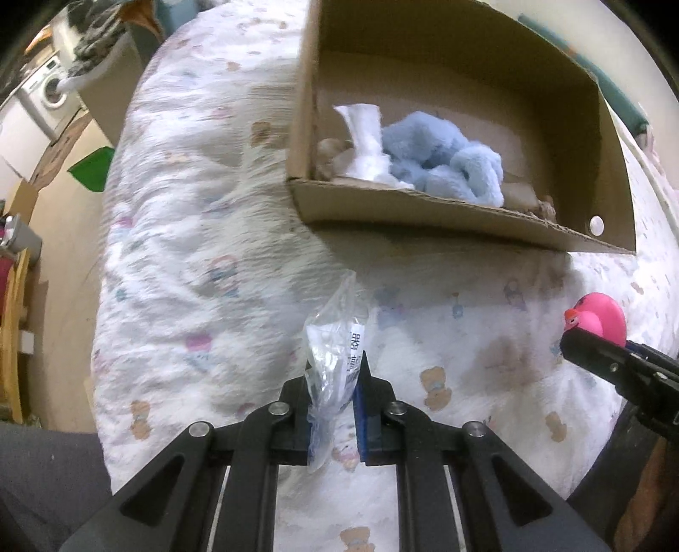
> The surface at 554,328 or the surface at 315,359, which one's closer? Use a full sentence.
Between the surface at 554,328 and the surface at 315,359, the nearer to the camera turns out to be the surface at 315,359.
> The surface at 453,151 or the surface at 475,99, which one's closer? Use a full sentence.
Between the surface at 453,151 and the surface at 475,99, the nearer to the camera turns out to be the surface at 453,151.
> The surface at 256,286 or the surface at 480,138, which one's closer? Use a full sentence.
Between the surface at 256,286 and the surface at 480,138, the nearer to the camera turns out to be the surface at 256,286.
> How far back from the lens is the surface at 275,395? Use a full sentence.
The distance from the camera to the surface at 275,395 comes out to 14.2 centimetres.
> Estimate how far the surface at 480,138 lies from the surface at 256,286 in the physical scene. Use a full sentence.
The vector from the surface at 256,286 to the surface at 480,138 has a length of 23.2 centimetres.
